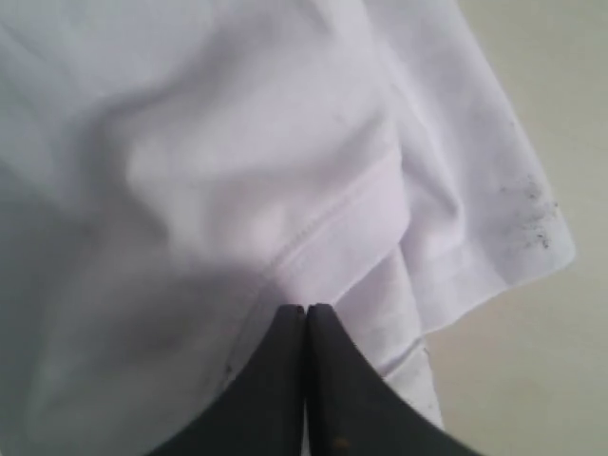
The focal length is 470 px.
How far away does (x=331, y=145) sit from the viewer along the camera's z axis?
0.458 feet

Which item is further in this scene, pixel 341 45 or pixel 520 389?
pixel 520 389

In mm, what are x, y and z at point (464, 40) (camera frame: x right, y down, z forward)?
(48, -51, 141)

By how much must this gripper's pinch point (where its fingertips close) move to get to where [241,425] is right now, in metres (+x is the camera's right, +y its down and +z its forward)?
(-0.010, -0.003, -0.052)

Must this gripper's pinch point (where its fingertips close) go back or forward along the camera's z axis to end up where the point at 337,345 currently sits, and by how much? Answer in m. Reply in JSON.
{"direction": "back", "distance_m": 0.026}

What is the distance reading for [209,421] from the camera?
0.07 meters

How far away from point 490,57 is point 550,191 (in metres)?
0.05

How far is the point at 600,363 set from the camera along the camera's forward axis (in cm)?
18.1

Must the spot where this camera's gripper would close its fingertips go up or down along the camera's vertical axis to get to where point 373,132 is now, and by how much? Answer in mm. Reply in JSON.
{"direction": "up", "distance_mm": 57}

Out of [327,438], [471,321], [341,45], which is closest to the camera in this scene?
[327,438]

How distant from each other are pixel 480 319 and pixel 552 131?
7.3 cm

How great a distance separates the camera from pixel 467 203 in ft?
0.51

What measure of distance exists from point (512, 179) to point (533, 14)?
0.05 metres

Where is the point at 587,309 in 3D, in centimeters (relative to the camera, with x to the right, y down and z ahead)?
(10.5, 3.6, 17.5)

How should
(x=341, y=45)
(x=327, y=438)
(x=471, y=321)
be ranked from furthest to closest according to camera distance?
(x=471, y=321) → (x=341, y=45) → (x=327, y=438)

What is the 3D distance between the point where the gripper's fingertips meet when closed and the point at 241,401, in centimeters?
4.7

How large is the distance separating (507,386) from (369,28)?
0.14m

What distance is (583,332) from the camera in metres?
0.18

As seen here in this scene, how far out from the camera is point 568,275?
171 millimetres

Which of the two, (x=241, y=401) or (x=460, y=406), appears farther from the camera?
(x=460, y=406)

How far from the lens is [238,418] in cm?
7.0

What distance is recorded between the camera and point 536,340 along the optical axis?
7.06 inches

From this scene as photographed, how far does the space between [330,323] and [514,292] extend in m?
0.10

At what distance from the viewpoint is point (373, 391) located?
0.255 ft

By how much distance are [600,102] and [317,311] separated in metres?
0.12

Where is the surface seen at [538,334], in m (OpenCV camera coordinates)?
(0.089, 0.047, 0.179)

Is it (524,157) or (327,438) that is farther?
(524,157)
